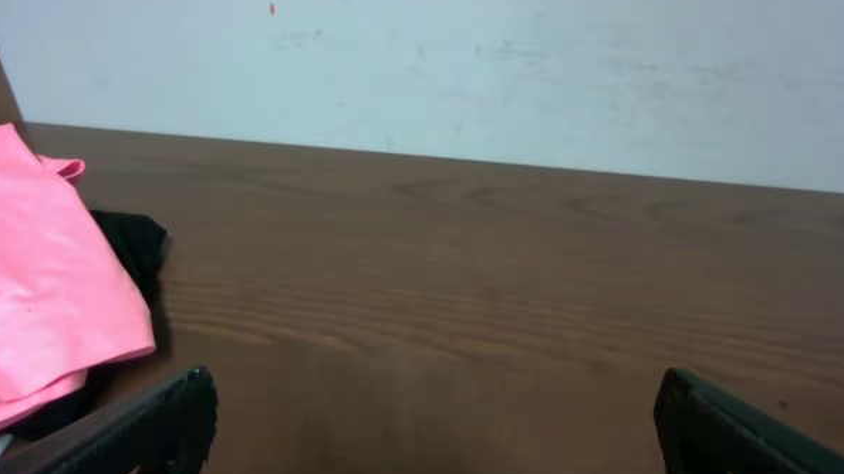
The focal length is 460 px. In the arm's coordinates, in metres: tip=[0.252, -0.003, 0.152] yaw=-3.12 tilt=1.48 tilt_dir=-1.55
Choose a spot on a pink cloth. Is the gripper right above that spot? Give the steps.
Pink cloth: at (61, 321)
Spot straight below the gripper: below the image
Gap right in the image ≈ -0.196 m
Gap up in the image ≈ 0.126 m
Image right, in the arm's axes = (cos(yaw), sin(yaw)) = (cos(-3.12), sin(-3.12)) = (-1.000, -0.022)
Image up, in the arm's axes = (-sin(yaw), cos(yaw)) = (0.022, -1.000)
Move = gap right × image right + gap up × image up = -0.196 × (-1.000, -0.022) + 0.126 × (0.022, -1.000) = (0.199, -0.122) m
Target = tip + move = (0.252, -0.003) + (0.199, -0.122) = (0.451, -0.125) m
Length of the move = √(0.199² + (-0.122)²) = 0.233 m
Lined up (within 0.02 m)? 0.233 ≥ 0.02, so no
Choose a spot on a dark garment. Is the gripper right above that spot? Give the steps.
Dark garment: at (137, 236)
Spot straight below the gripper: below the image
Gap right in the image ≈ -0.218 m
Gap up in the image ≈ 0.236 m
Image right, in the arm's axes = (cos(yaw), sin(yaw)) = (cos(-3.12), sin(-3.12)) = (-1.000, -0.022)
Image up, in the arm's axes = (-sin(yaw), cos(yaw)) = (0.022, -1.000)
Move = gap right × image right + gap up × image up = -0.218 × (-1.000, -0.022) + 0.236 × (0.022, -1.000) = (0.223, -0.231) m
Target = tip + move = (0.252, -0.003) + (0.223, -0.231) = (0.475, -0.234) m
Length of the move = √(0.223² + (-0.231)²) = 0.321 m
Lined up (within 0.02 m)? 0.321 ≥ 0.02, so no
